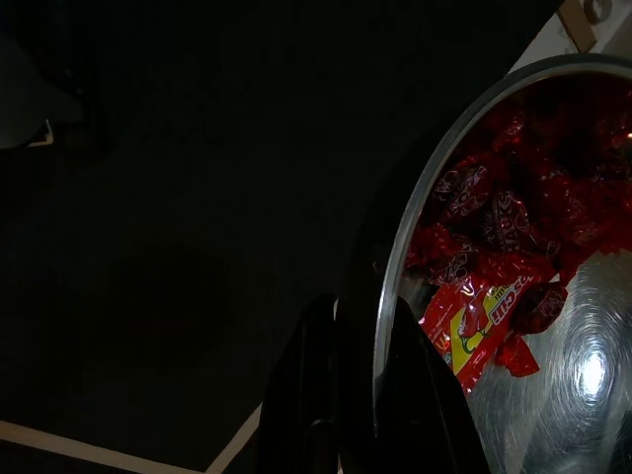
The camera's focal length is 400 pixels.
What is the true 3D distance from the steel bowl located at [586, 378] to the point at [371, 24]? Roughly is fine.
Around 57 centimetres.
Looking at this photo, what's the depth of the point at [289, 160]? Roughly is fine.
Around 61 centimetres.
From where this photo was taken, how far away is the steel bowl located at [586, 378]? Roughly is fine.
Around 17 centimetres.
Distance of the point at [481, 250] from camera < 9 centimetres? (Y/N)
N.
Say which is more distant from the camera: the point at [371, 24] or the point at [504, 317].
The point at [371, 24].
